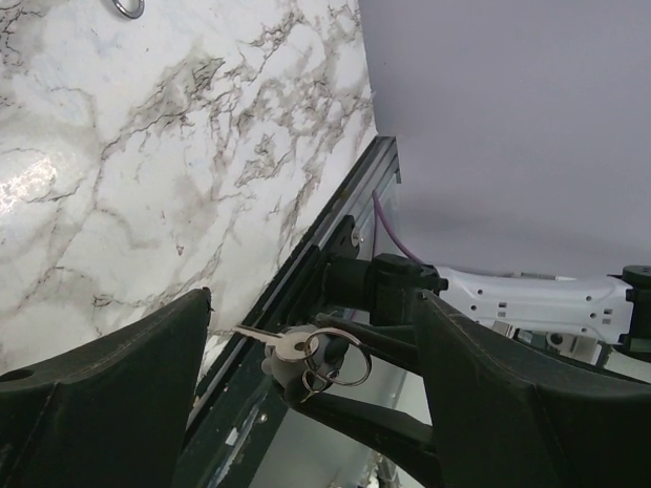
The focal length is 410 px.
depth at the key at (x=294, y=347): 143 millimeters
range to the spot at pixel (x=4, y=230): 203 millimeters
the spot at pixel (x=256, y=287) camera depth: 404 millimeters
